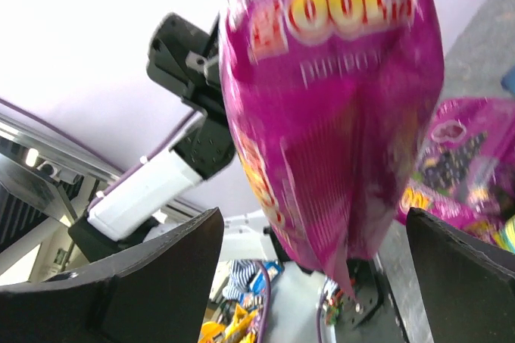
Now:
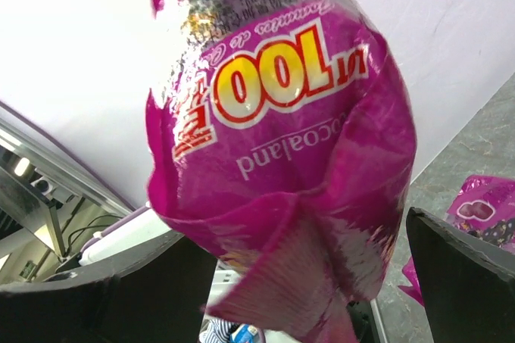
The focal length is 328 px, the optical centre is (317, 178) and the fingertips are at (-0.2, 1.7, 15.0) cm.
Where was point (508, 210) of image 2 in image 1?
[476, 127]
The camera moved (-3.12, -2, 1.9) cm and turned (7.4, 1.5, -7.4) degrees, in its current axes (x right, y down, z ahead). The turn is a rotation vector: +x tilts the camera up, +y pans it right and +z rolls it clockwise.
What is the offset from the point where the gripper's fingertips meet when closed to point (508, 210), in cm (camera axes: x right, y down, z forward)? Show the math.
Match in image 1: (476, 127)
Lens distortion: small
Corrected for the turn = (476, 127) rotated by (-7.4, -1.5, 7.4) degrees = (467, 190)
Disparity in x = 467 - 508 = -41 px
Pixels from centre = 467 - 317 = 150 px
Depth = (focal length * move right - pixels from centre * move ahead) / disparity = (328 * (-3.12) - 150 * 1.9) / (-41) = (-1023.36 - 285) / (-41) = -1308.36 / (-41) = 31.9 cm
Right of the camera ~ 18.7 cm
Down from the camera ~ 3.2 cm
Offset = (right, down, depth) - fingertips = (18.7, 3.2, 31.9) - (-0.2, 1.7, 15.0) = (18.9, 1.5, 16.9) cm
Would closing now pinch that exact spot? no
